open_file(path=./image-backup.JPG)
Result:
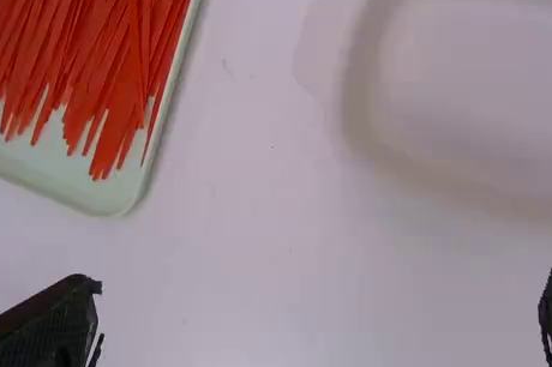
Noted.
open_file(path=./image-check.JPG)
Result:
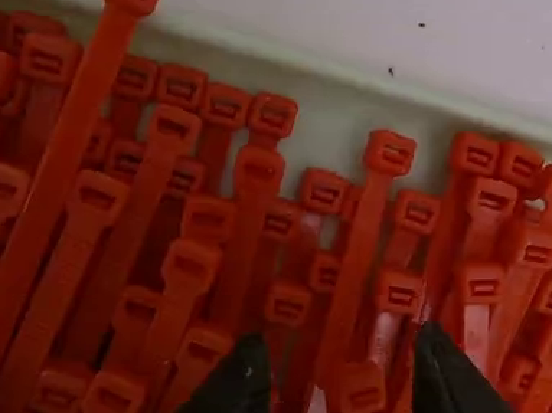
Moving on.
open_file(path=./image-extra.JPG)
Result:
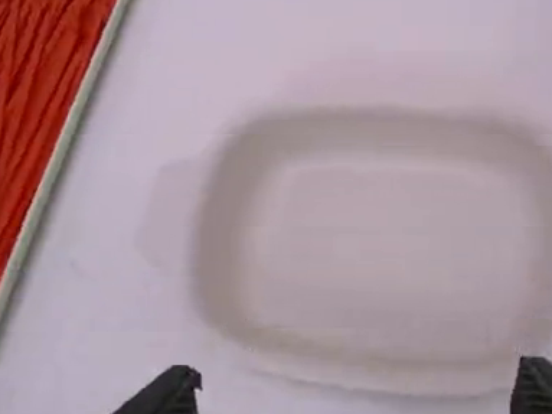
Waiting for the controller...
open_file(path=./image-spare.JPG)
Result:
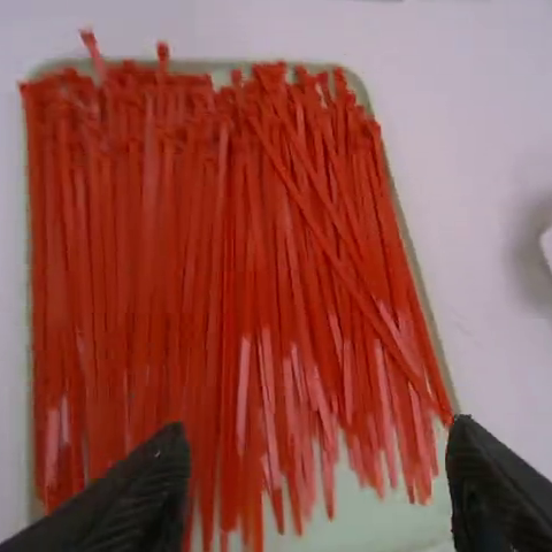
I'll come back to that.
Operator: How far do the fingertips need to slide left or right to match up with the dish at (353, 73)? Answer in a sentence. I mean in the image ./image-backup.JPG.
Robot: Lining my fingers up with the dish at (353, 73) takes a sideways move of 2.0 centimeters to the right.
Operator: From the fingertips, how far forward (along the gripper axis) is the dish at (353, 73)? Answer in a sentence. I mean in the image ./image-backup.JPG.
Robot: In the gripper's forward direction, the gap from the tips to the dish at (353, 73) measures 21.4 centimeters.
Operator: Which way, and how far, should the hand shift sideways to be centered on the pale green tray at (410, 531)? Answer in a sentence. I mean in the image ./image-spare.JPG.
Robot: The left/right displacement of the pale green tray at (410, 531) relative to the tool tip is 5.8 centimeters to the right.
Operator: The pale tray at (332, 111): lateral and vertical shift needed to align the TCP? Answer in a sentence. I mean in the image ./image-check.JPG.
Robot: To line the gripper up with the pale tray at (332, 111), it should move 0.2 centimeters to the left and 2.8 centimeters up.
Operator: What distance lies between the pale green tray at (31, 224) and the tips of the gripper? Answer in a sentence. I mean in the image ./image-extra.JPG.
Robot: The pale green tray at (31, 224) lies roughly 30.4 centimeters from the fingertips.
